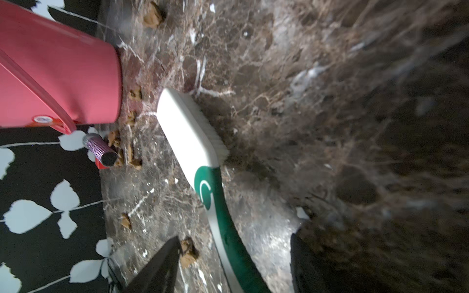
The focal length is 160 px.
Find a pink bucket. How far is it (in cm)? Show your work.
Position in the image: (63, 76)
Endpoints: (61, 23), (61, 131)
Size in the image = 131 - 23 = 108 px
Physical size ≈ 19.4 cm
Distance = focal length × physical size / size in the image = 160 × 19.4 / 108 = 28.7 cm
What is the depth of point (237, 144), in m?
0.12
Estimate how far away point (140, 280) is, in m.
0.07
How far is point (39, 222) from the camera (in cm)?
55.8
